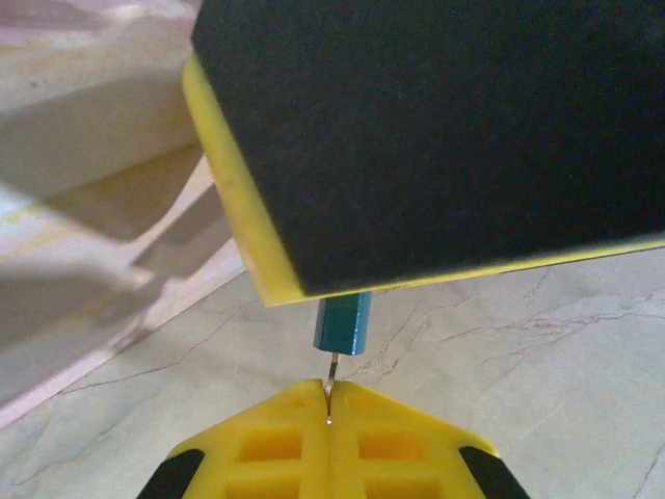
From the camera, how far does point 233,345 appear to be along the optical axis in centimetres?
12.4

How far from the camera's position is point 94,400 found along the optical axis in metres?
0.109

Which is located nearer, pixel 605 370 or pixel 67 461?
pixel 67 461

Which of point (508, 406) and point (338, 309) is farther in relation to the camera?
point (508, 406)

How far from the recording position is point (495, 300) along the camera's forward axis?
0.494ft

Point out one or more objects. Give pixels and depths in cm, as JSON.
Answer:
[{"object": "teal padlock", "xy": [342, 323], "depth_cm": 7.9}]

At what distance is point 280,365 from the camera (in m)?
0.123

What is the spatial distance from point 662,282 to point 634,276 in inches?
0.52

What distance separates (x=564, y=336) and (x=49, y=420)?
16.5 cm

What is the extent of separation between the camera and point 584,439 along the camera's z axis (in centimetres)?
12.8

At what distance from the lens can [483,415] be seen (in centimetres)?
12.7

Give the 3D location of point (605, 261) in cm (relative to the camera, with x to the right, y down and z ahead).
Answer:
(11.9, 0.5, 17.2)

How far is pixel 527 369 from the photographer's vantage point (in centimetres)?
13.8

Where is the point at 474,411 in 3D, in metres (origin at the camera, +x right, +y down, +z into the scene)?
(0.046, 0.050, 0.127)

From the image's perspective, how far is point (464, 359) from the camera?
5.34 inches

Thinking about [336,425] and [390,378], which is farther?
[390,378]

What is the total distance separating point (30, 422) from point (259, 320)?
64mm

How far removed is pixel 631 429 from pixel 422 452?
0.364 ft
